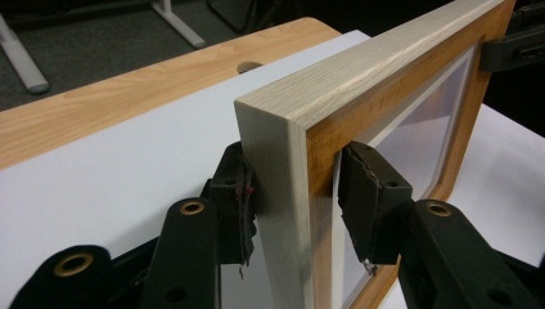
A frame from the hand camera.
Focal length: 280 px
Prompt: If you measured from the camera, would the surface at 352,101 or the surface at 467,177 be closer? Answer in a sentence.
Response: Between the surface at 352,101 and the surface at 467,177, the lens is nearest to the surface at 352,101.

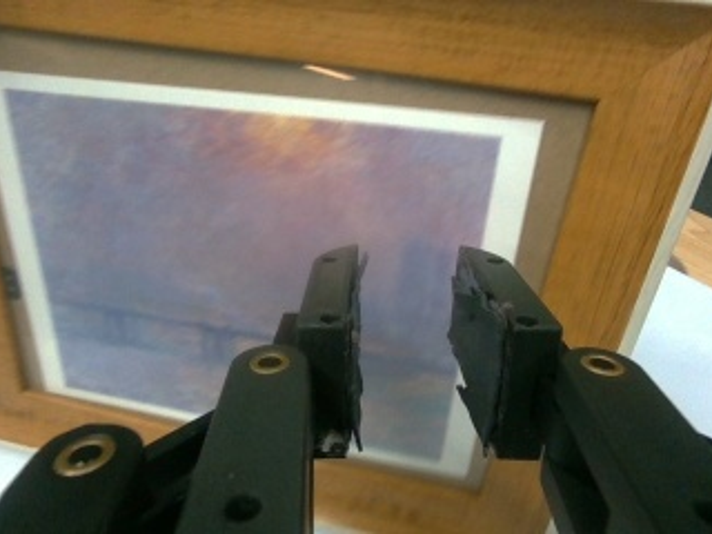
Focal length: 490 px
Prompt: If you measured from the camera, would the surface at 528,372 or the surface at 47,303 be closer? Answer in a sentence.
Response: Between the surface at 528,372 and the surface at 47,303, the lens is nearest to the surface at 528,372.

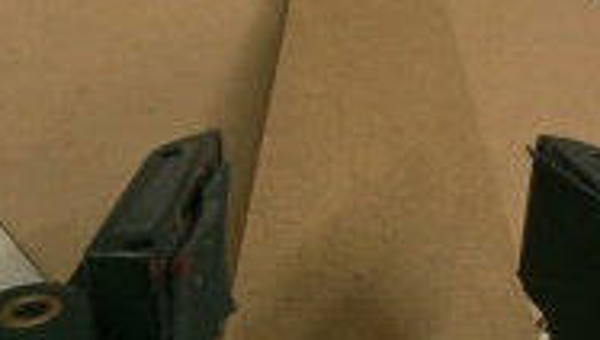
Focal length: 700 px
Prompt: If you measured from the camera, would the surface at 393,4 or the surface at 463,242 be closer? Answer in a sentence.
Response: Between the surface at 393,4 and the surface at 463,242, the lens is nearest to the surface at 463,242.

